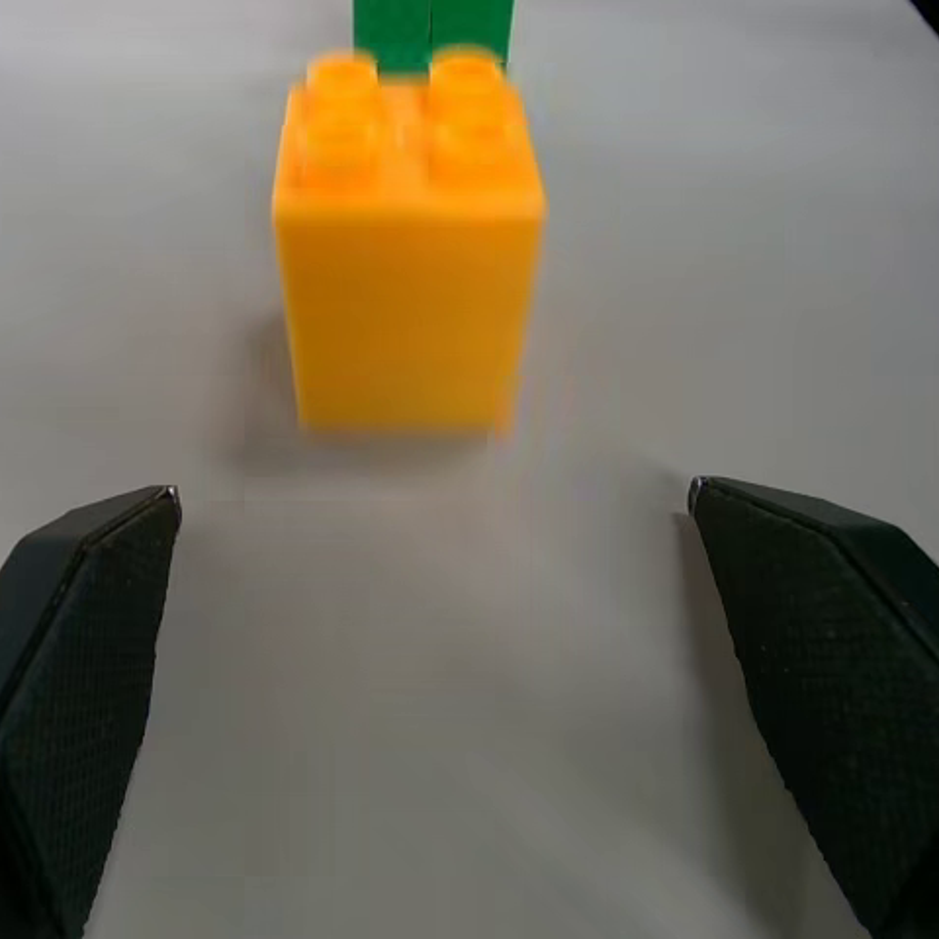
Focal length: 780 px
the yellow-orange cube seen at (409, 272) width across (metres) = 0.03
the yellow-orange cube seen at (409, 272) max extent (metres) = 0.05
